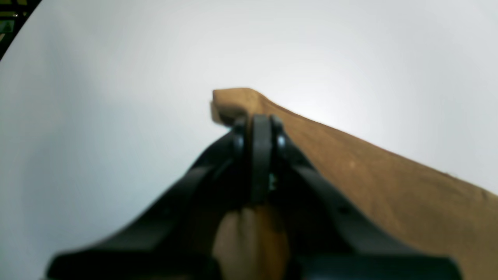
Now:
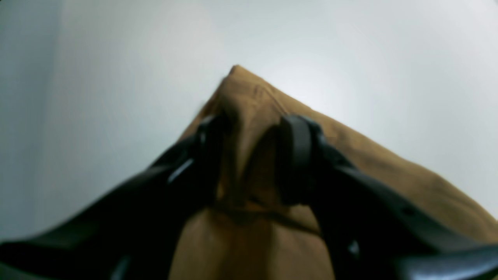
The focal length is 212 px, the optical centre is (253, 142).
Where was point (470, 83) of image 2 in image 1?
out of view
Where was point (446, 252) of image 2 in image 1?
on the gripper
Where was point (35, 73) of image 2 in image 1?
out of view
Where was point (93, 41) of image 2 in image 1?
out of view
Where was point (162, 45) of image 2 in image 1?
out of view
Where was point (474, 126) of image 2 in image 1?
out of view
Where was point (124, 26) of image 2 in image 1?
out of view
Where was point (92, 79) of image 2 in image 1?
out of view
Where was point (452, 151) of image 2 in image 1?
out of view
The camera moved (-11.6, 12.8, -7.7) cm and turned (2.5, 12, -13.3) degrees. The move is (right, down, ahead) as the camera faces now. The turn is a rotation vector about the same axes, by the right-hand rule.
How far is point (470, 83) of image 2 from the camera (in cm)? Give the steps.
Same point in image 1: out of view, so can't triangulate
Estimated depth ≈ 21.0 cm
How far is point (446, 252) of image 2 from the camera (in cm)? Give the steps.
Same point in image 1: it moves with the camera, so can't triangulate
Estimated depth ≈ 4.3 cm
